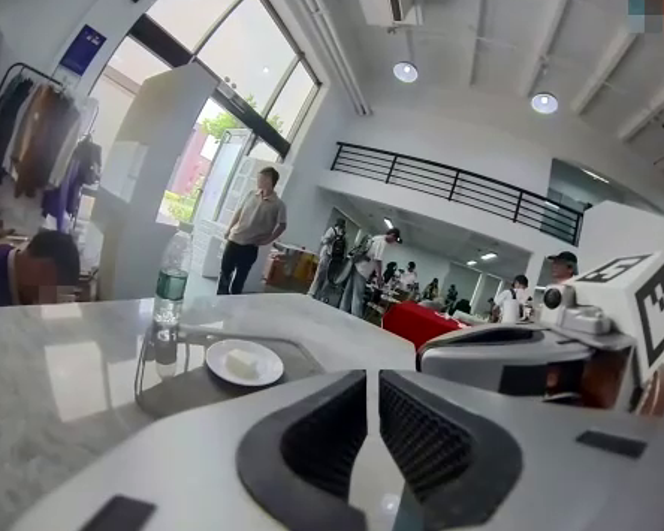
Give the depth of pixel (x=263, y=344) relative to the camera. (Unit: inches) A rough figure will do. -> Maybe 22 inches.
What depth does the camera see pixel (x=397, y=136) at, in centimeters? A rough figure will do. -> Roughly 486 centimeters from the viewpoint.
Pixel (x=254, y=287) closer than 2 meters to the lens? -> No.
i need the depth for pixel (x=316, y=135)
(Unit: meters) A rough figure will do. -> 4.64 meters or so.
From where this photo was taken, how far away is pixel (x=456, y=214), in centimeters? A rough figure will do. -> I'd say 415 centimeters.
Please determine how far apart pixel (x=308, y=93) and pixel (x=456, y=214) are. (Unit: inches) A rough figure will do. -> My estimate is 170 inches.
